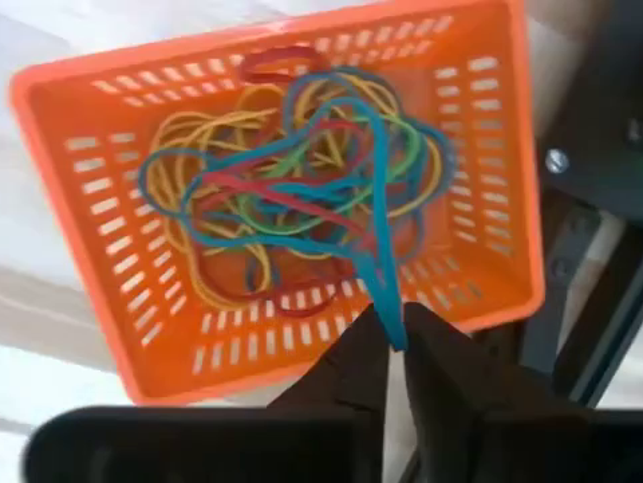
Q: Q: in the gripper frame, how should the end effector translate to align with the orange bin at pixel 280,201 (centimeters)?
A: left: 3.9 cm, up: 1.1 cm
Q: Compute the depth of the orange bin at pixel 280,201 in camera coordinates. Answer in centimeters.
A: 17.0 cm
